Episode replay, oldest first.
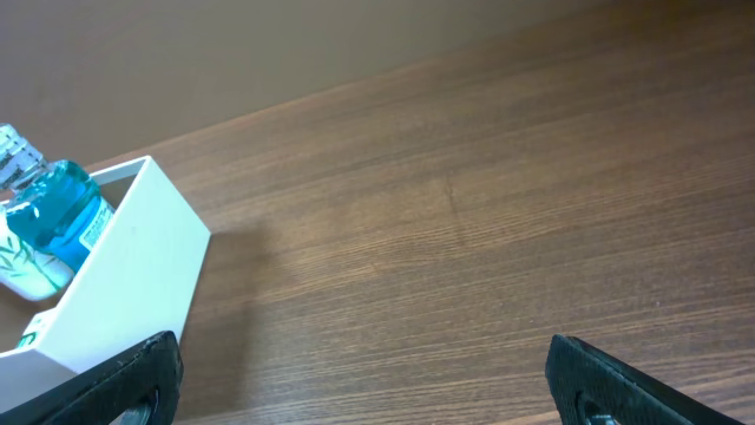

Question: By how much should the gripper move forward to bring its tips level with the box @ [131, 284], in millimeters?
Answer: about 151 millimetres

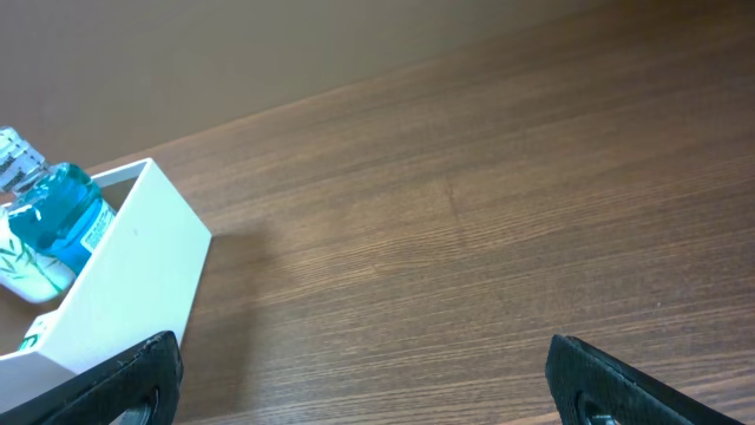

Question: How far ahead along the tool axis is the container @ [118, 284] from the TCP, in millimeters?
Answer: about 141 millimetres

